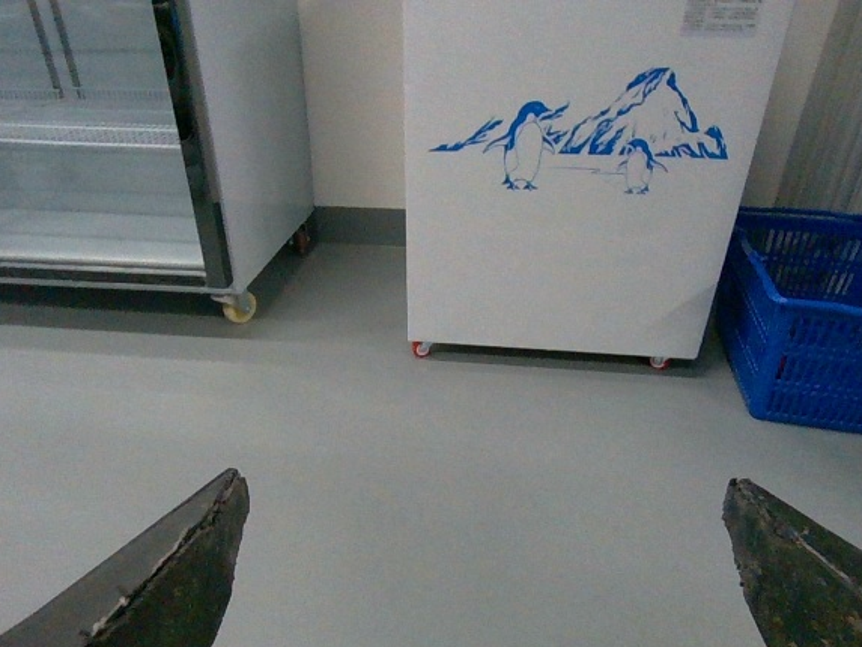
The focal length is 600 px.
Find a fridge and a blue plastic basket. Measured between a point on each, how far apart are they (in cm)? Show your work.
Fridge: pixel (579, 131), depth: about 80.8 cm
Blue plastic basket: pixel (814, 361), depth: about 84.2 cm
Offset across the image: about 46.1 cm
Depth offset = 84.2 - 80.8 = 3.4 cm
Distance = sqrt(offset across the image^2 + depth offset^2) = sqrt(46.1^2 + 3.4^2) = 46.2 cm
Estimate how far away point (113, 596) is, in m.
0.068
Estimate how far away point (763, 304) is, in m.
0.884
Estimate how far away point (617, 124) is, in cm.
79.8
